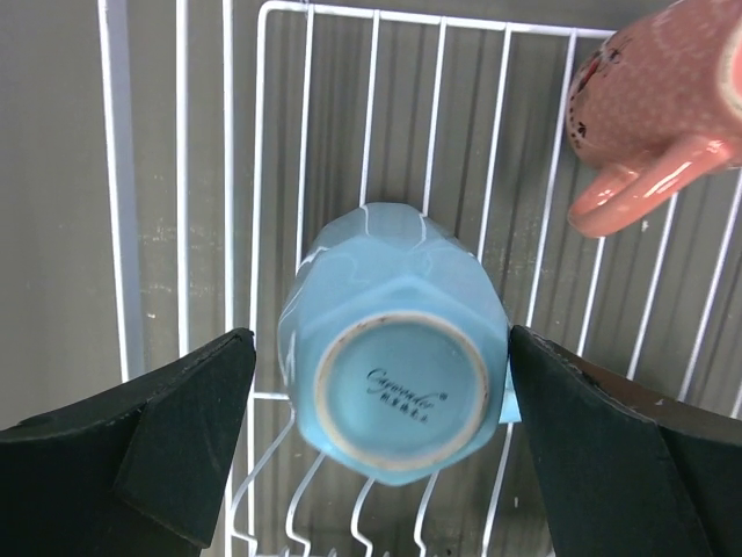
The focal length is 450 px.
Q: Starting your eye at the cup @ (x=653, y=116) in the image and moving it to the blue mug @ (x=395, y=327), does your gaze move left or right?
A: left
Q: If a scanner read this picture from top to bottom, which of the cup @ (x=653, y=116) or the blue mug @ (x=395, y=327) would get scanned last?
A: the blue mug
